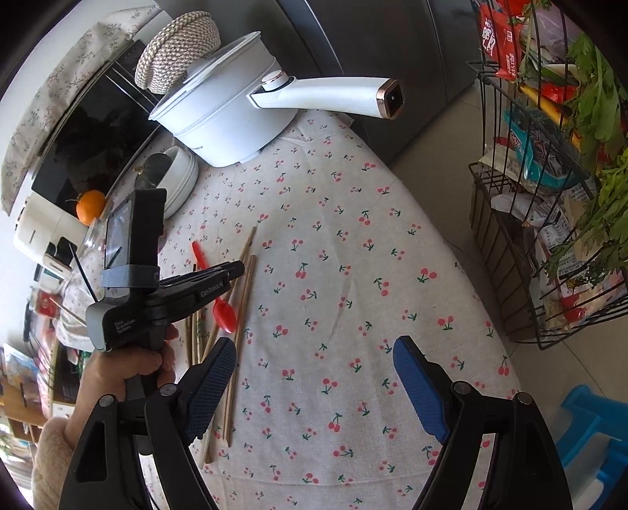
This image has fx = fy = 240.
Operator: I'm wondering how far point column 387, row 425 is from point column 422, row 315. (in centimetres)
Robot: 9.5cm
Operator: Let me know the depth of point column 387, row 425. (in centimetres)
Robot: 16.3cm
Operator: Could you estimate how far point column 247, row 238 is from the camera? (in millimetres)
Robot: 306mm
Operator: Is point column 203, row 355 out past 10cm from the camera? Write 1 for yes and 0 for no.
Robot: 1
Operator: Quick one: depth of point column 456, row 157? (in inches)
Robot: 21.3in
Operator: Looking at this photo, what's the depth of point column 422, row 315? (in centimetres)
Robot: 18.5cm
